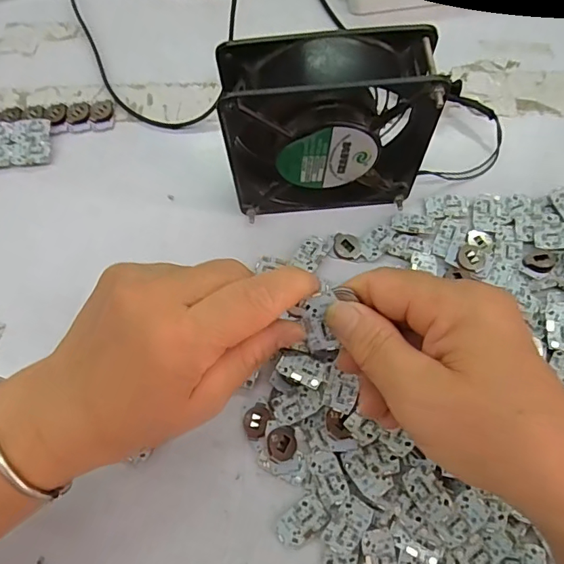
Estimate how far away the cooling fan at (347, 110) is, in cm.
30.4
